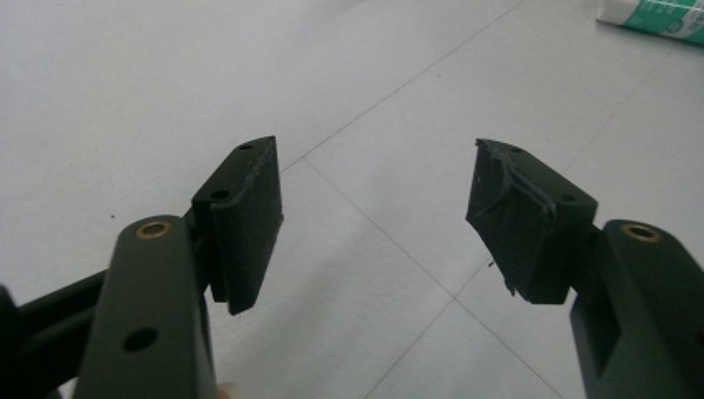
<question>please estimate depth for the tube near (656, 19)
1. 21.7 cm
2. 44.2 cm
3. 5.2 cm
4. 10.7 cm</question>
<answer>1</answer>
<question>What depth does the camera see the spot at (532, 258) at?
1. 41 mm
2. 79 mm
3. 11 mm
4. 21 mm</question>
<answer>2</answer>
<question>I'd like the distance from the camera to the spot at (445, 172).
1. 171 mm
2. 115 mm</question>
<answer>1</answer>
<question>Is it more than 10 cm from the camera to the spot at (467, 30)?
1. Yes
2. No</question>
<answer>1</answer>
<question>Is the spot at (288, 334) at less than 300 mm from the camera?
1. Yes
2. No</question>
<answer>1</answer>
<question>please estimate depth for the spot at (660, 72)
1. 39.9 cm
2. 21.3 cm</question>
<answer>2</answer>
